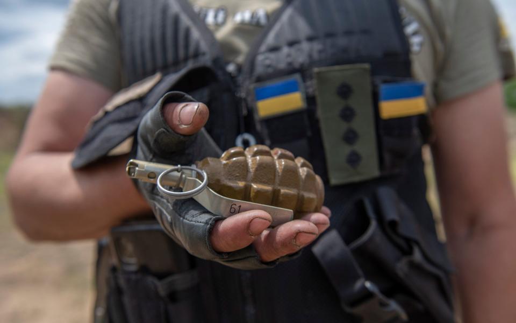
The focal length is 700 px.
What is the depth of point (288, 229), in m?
0.497
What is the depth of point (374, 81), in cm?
71.9
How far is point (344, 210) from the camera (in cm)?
70.9
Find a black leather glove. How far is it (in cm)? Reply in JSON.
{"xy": [187, 210], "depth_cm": 51.2}
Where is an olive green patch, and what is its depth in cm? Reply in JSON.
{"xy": [347, 122], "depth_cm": 71.0}
